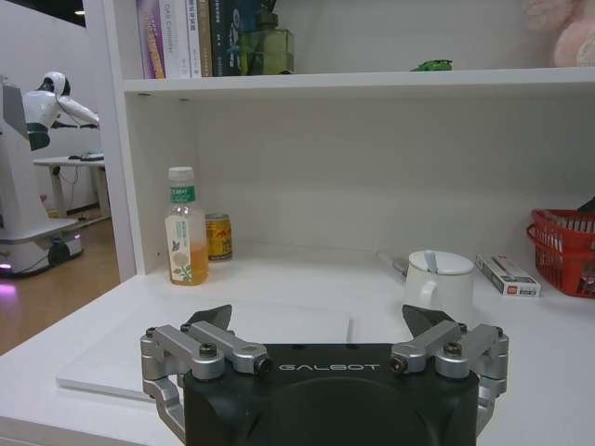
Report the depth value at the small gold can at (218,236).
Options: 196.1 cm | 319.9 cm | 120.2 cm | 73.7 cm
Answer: 73.7 cm
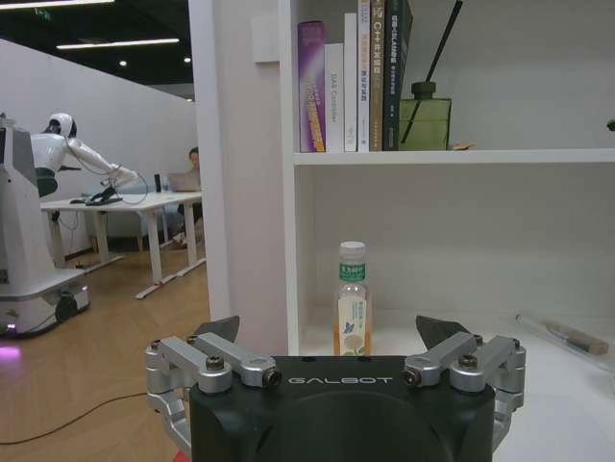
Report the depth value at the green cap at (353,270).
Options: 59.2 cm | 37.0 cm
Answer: 59.2 cm
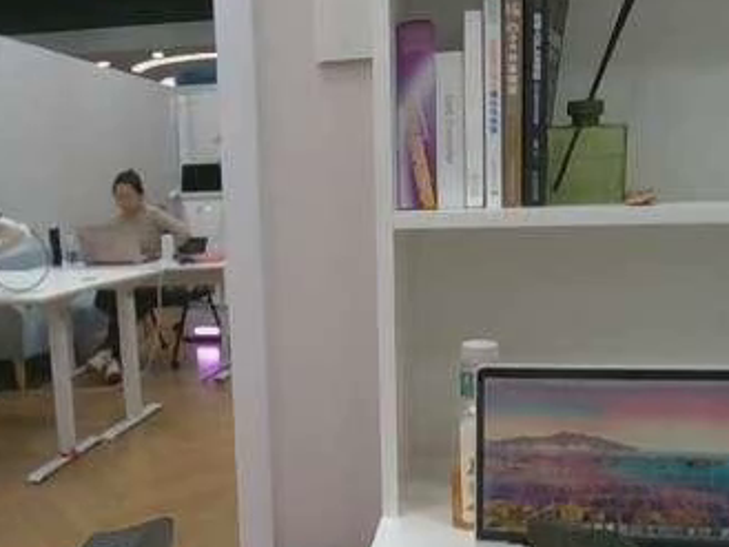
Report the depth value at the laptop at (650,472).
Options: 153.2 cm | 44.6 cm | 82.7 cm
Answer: 82.7 cm
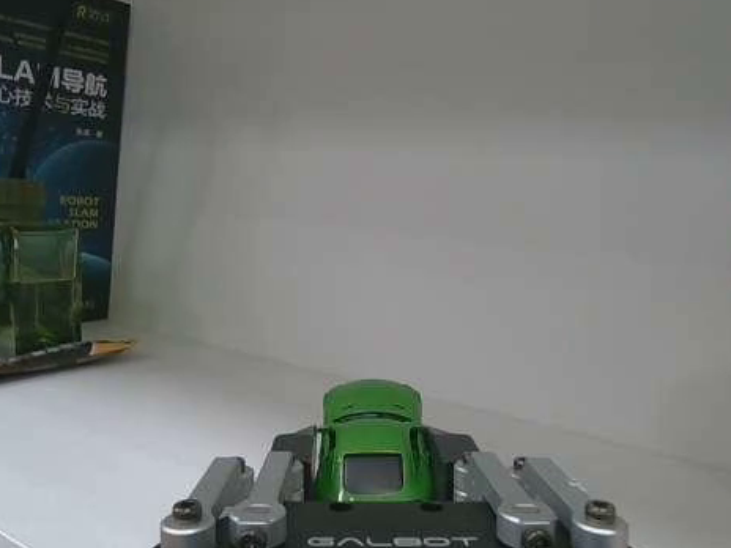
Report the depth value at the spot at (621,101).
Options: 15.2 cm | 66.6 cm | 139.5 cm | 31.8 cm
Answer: 31.8 cm
